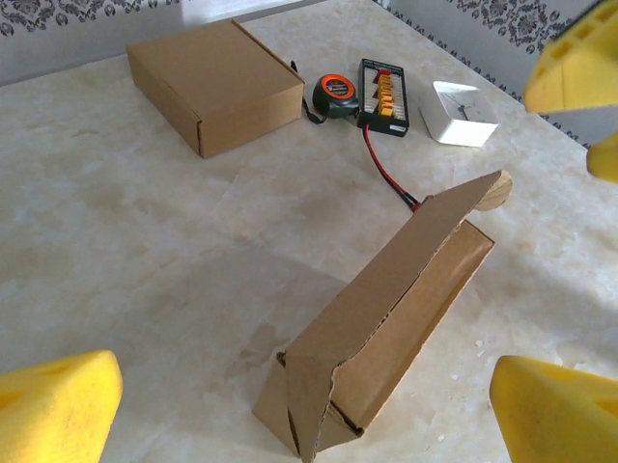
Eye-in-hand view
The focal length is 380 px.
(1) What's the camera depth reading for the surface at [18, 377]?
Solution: 7.6cm
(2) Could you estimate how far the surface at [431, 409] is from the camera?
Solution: 32.5cm
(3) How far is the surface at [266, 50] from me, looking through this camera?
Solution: 48.2cm
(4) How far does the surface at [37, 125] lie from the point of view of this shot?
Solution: 41.5cm
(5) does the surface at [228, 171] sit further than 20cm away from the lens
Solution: yes
